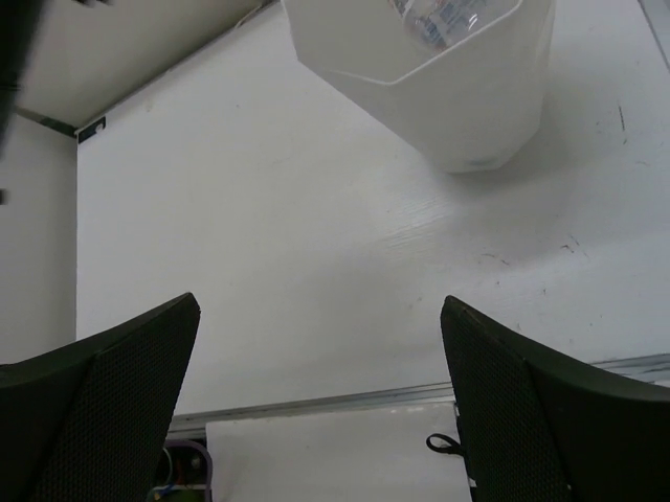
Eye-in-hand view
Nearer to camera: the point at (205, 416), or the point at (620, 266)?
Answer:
the point at (620, 266)
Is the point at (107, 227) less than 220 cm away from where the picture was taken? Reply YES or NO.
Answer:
YES
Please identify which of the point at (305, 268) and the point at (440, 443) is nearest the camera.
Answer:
the point at (440, 443)
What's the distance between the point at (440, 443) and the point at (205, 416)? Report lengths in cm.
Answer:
about 39.9 cm
